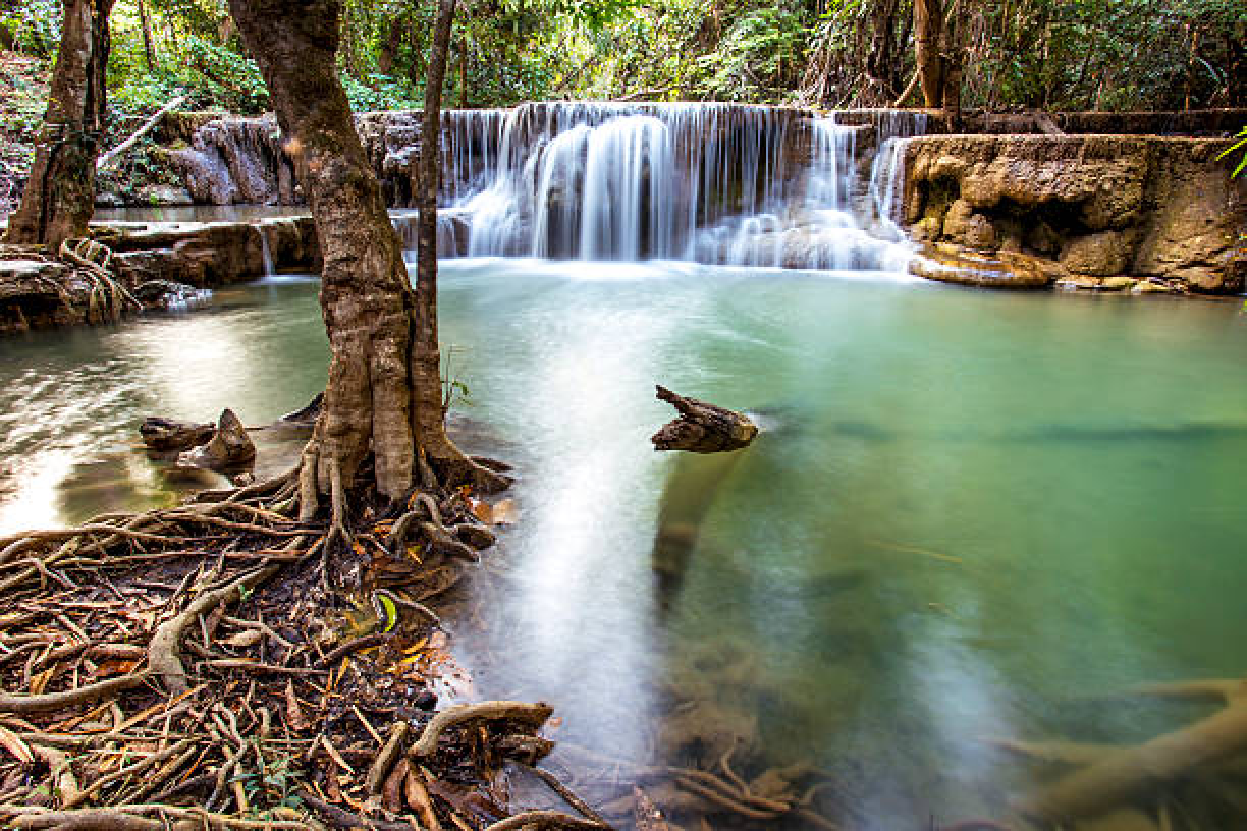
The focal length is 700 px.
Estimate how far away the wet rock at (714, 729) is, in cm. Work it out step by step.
Opposite edges: (660, 734), (757, 734)
True span ≈ 30.1 cm
Span in the image = 757 - 660 = 97 px
Distance = focal length * true span / span in the image = 700 * 30.1 / 97 = 217.2 cm
